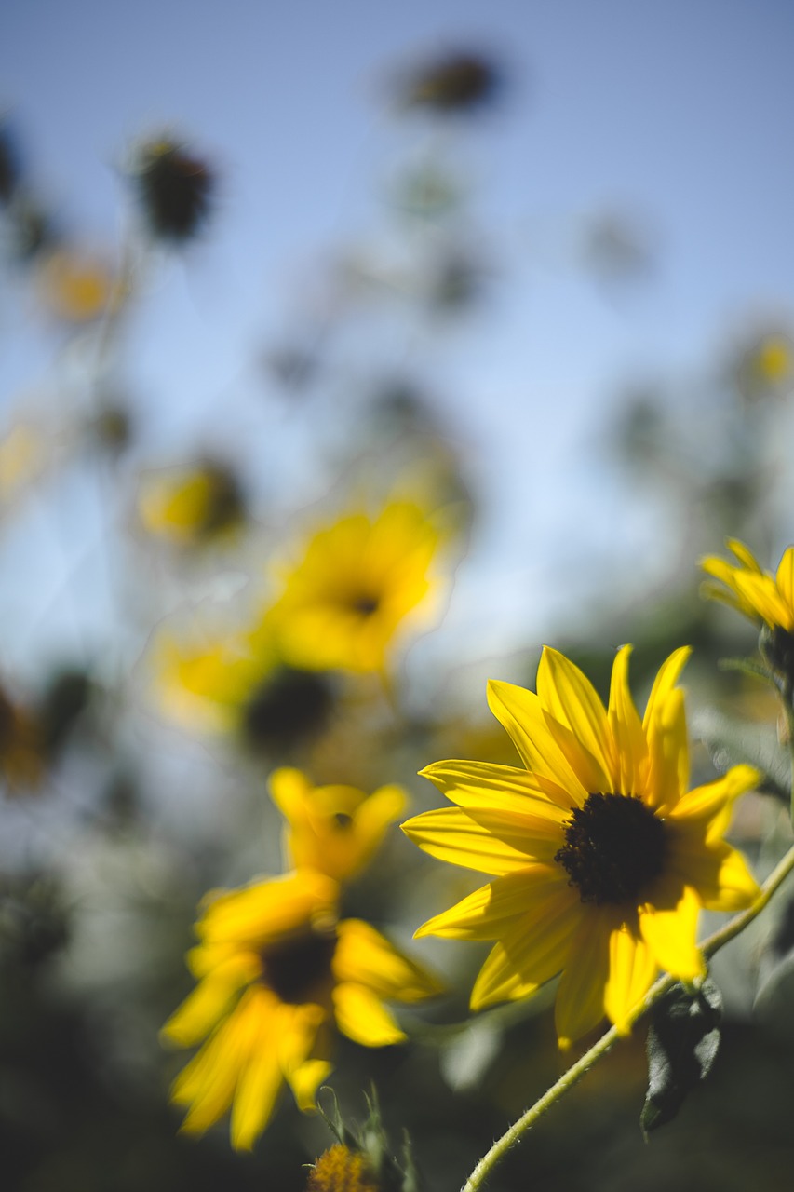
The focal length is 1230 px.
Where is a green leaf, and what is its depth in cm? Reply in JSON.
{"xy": [679, 1049], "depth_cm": 19.8}
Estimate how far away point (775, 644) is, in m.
0.214
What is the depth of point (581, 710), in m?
0.220
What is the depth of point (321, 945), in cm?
27.9
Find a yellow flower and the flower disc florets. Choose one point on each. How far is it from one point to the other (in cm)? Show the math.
Yellow flower: pixel (585, 846), depth: about 22.0 cm
Flower disc florets: pixel (612, 847), depth: about 21.9 cm
Difference across the image: about 0.4 cm
Depth difference = 22.0 - 21.9 = 0.1 cm
Distance = sqrt(difference across the image^2 + depth difference^2) = sqrt(0.4^2 + 0.1^2) = 0.4 cm
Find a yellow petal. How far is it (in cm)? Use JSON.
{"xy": [258, 1077], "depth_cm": 27.6}
